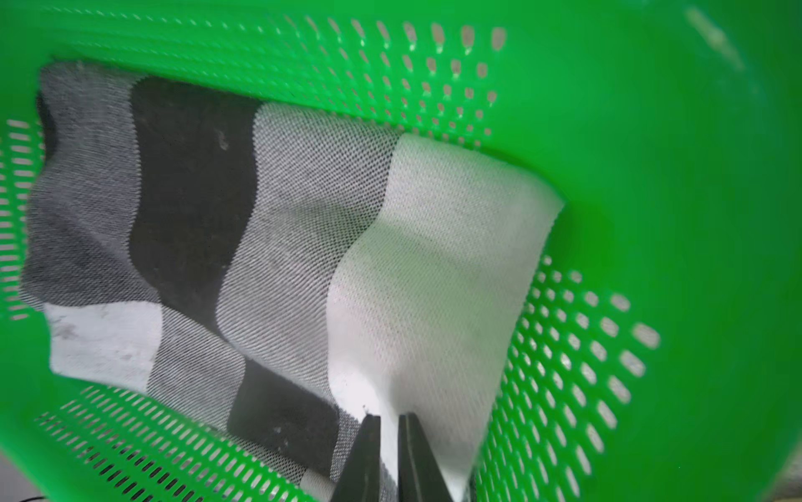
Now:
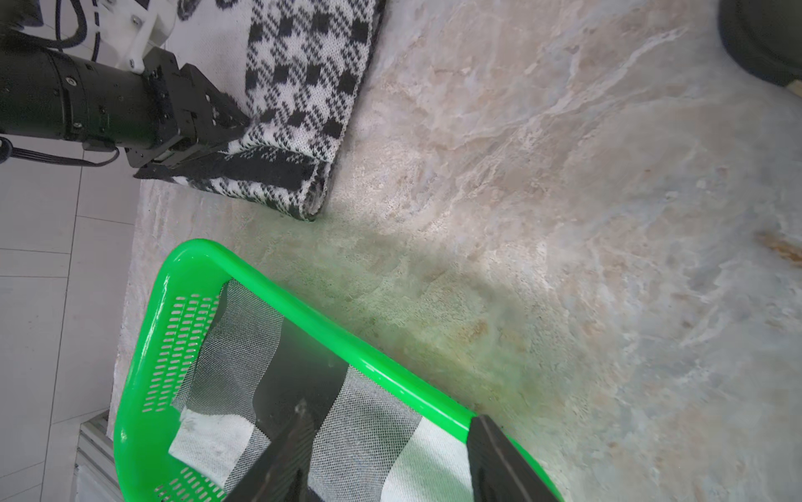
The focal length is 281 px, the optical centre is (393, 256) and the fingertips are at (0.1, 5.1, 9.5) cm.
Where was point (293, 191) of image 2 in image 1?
out of view
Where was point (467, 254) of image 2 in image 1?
out of view
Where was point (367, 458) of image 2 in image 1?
[305, 271]
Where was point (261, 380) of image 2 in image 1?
[134, 223]
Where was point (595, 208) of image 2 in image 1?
out of view
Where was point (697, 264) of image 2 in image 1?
out of view
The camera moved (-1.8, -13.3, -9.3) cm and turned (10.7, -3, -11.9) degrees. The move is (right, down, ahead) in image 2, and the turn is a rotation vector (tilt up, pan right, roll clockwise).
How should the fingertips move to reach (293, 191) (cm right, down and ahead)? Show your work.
Match in image 1: out of view, so can't triangulate
Estimated depth ≈ 30.2 cm
Right of the camera ≈ -10.7 cm
Down from the camera ≈ -6.5 cm
Offset = (right, down, depth) − fingertips = (-10.7, -6.5, 30.2) − (0.1, 5.1, 9.5) = (-10.8, -11.6, 20.7) cm
Is that point where the fingertips would close? no
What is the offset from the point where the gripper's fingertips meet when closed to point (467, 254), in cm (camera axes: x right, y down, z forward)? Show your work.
Match in image 1: out of view, so can't triangulate
Estimated depth ≈ 25.6 cm
Right of the camera = (x − centre x) × depth ÷ focal length = (467 − 393) × 25.6 ÷ 281 = 6.7 cm
Down from the camera = (y − centre y) × depth ÷ focal length = (254 − 256) × 25.6 ÷ 281 = -0.2 cm
Offset = (right, down, depth) − fingertips = (6.7, -0.2, 25.6) − (0.1, 5.1, 9.5) = (6.6, -5.3, 16.1) cm
Is that point where the fingertips would close? no
